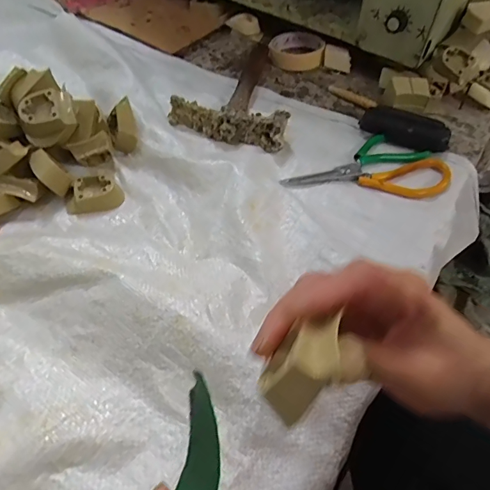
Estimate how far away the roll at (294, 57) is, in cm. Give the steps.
Endpoints: (268, 48), (325, 48)
Physical size ≈ 8.9 cm
Apparent size = 325 - 268 = 57 px
Focal length ≈ 420 px
Distance from the camera = focal length * physical size / apparent size = 420 * 8.9 / 57 = 65.6 cm
